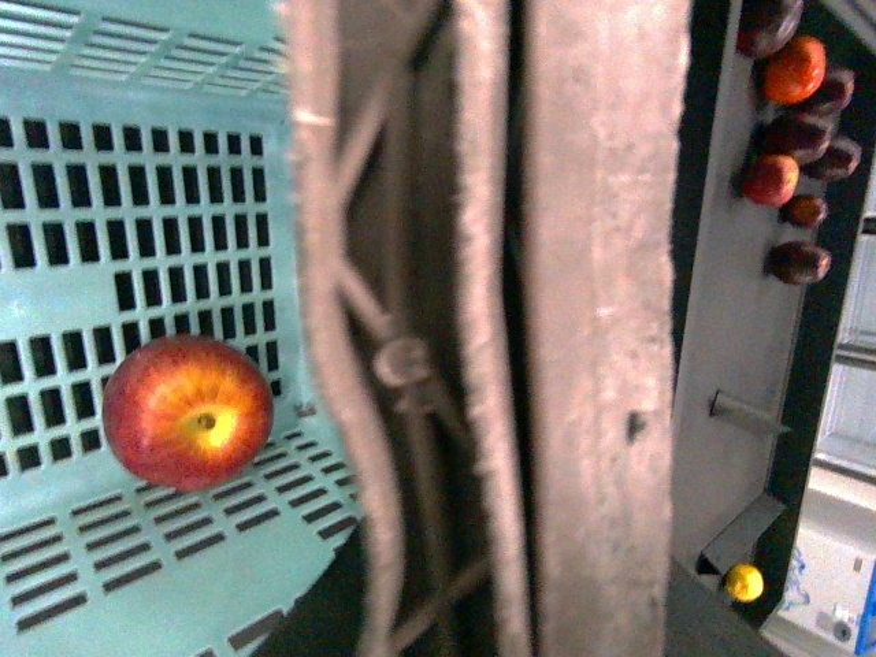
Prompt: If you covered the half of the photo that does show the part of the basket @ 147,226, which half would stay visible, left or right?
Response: right

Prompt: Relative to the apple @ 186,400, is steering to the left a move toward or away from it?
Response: toward

